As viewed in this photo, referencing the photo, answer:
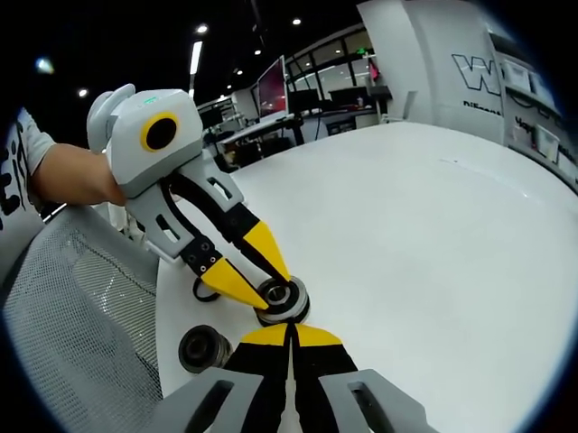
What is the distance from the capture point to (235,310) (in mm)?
154

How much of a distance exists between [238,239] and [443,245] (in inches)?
7.59

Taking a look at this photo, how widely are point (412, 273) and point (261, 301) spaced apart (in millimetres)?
126

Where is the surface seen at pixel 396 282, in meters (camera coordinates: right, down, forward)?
(0.087, 0.044, 0.136)

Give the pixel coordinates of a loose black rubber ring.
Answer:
(206,290)

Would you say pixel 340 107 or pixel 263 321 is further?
pixel 340 107

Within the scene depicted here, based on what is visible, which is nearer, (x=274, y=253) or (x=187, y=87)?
(x=274, y=253)

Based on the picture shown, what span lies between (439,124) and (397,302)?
6.944 ft

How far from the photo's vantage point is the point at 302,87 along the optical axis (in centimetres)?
325.9

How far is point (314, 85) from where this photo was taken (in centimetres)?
307.4

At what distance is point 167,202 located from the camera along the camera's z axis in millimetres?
121

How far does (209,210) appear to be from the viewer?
146mm

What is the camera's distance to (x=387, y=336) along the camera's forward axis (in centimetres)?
10.4

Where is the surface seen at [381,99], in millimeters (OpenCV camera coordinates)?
(1102, -1581, 1732)

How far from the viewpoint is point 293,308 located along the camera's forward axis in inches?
4.90

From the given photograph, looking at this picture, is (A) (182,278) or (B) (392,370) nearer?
(B) (392,370)

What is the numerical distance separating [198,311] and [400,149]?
52.7 centimetres

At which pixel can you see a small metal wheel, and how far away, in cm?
(282,300), 12.9 cm

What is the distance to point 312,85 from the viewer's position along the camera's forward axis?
10.154ft
